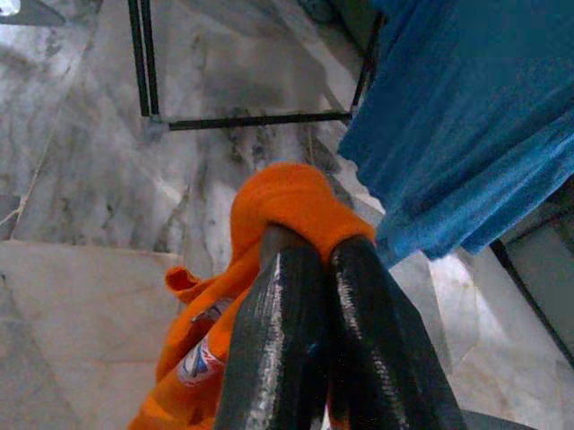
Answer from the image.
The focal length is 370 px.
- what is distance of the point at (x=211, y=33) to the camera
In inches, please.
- 44.1 in
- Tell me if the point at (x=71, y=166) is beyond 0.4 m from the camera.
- yes
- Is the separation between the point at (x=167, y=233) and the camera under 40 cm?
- no
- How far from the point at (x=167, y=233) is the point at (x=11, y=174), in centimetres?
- 33.3 cm
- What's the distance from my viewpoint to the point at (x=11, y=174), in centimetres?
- 73.5 cm
